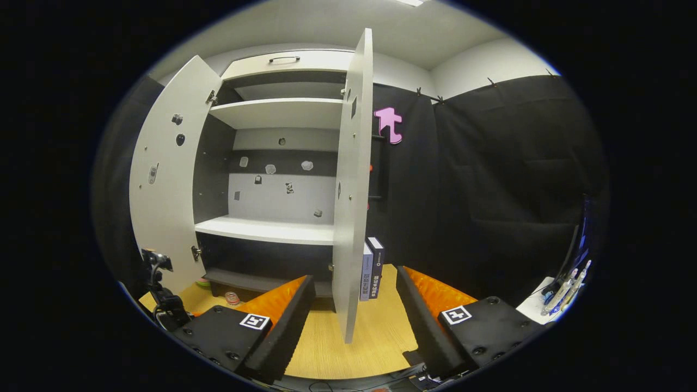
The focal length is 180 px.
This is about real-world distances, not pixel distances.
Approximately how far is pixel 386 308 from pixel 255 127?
1.044m

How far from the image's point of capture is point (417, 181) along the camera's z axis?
1016 mm

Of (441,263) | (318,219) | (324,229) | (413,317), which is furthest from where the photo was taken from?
(441,263)

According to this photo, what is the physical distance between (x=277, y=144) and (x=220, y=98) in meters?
0.360

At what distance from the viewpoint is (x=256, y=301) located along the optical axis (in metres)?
0.089

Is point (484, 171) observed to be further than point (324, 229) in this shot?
Yes

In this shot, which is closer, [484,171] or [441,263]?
[484,171]

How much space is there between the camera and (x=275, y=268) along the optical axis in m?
0.632

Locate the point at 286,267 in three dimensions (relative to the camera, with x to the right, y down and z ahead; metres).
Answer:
(-0.269, 0.321, 0.659)

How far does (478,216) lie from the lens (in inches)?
30.40

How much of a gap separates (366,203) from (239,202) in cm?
69.3

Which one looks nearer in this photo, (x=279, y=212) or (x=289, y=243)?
(x=289, y=243)

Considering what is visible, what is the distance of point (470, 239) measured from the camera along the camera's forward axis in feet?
2.631

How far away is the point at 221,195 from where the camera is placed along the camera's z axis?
59.8 cm

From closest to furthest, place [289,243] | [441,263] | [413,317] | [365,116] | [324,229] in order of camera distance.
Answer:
[413,317], [365,116], [289,243], [324,229], [441,263]

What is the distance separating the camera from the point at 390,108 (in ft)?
3.153

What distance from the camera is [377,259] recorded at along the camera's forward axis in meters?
0.608

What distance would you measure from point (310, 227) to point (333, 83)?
62.2cm

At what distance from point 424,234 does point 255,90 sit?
128.4 cm

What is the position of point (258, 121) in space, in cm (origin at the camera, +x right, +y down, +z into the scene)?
(-36.5, -36.3, 56.7)

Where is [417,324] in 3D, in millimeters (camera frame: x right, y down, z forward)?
(42, 86, 75)

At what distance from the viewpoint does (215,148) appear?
502 millimetres

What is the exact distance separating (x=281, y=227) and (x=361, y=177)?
44.8 centimetres
